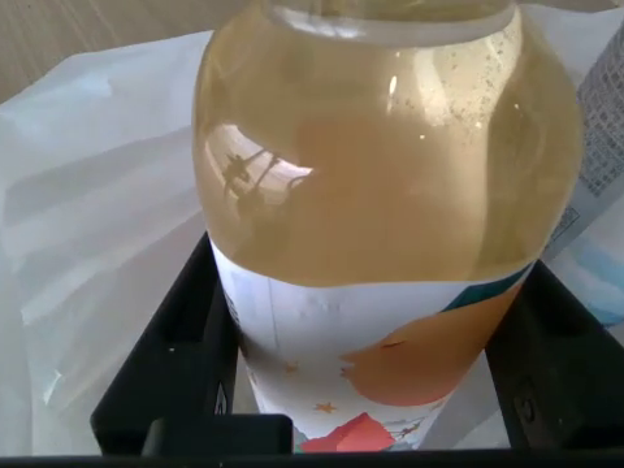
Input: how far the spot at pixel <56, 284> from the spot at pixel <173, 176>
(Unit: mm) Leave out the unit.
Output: 72
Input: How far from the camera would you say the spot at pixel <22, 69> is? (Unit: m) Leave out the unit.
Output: 0.249
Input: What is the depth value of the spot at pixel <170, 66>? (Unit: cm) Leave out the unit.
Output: 24.0
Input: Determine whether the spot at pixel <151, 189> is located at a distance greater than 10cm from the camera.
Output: yes
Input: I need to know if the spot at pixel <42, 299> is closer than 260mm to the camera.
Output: yes
